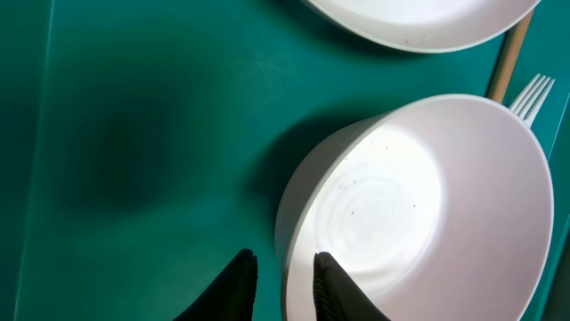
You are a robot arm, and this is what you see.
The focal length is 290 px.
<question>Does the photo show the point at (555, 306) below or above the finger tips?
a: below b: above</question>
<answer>a: below</answer>
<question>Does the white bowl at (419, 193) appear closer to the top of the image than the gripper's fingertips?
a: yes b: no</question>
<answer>a: yes</answer>
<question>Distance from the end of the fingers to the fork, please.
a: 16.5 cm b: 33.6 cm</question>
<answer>a: 16.5 cm</answer>
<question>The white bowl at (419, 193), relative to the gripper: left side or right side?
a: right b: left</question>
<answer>a: right</answer>
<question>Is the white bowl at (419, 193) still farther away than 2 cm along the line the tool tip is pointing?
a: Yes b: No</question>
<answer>a: Yes</answer>
